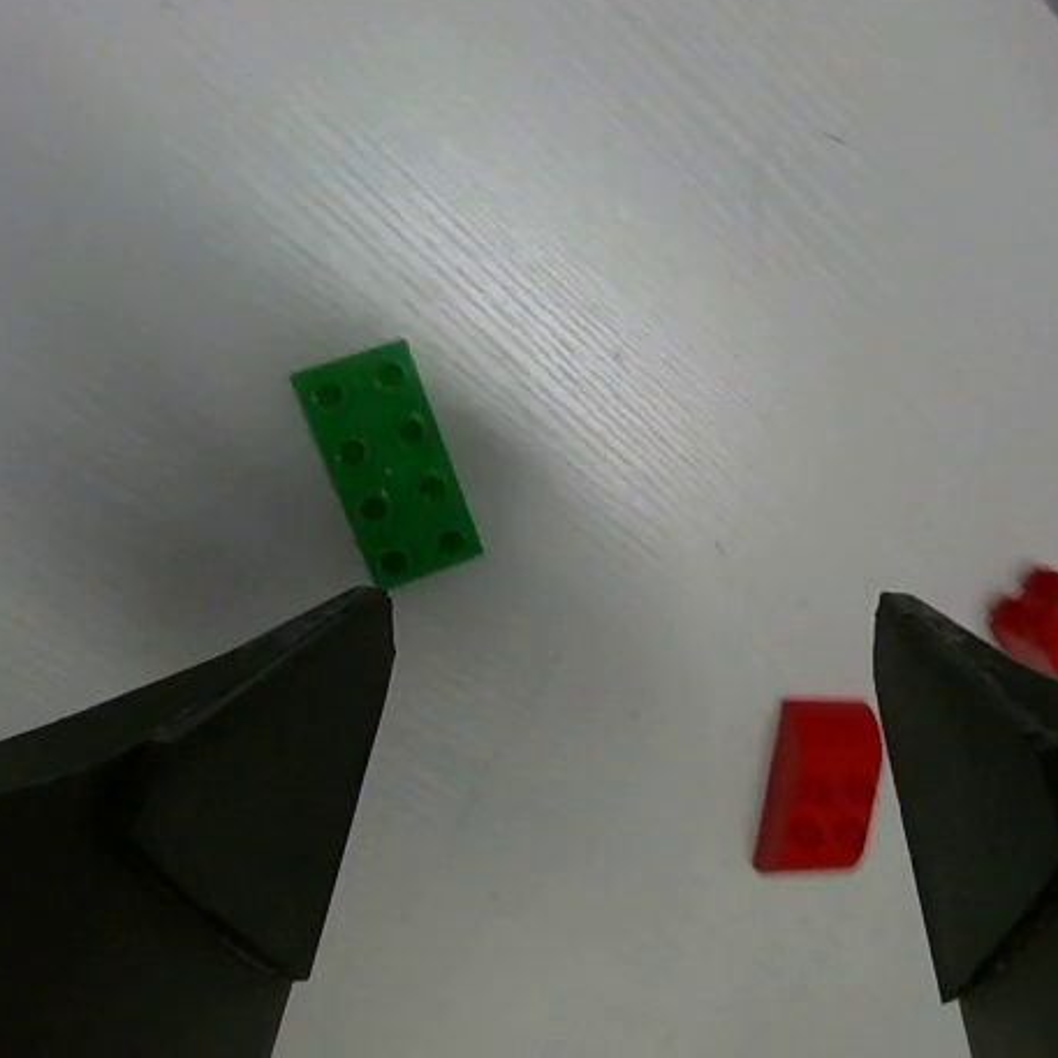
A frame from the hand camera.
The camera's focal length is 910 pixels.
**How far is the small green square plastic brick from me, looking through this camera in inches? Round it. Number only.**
10

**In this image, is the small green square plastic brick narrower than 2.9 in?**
Yes.

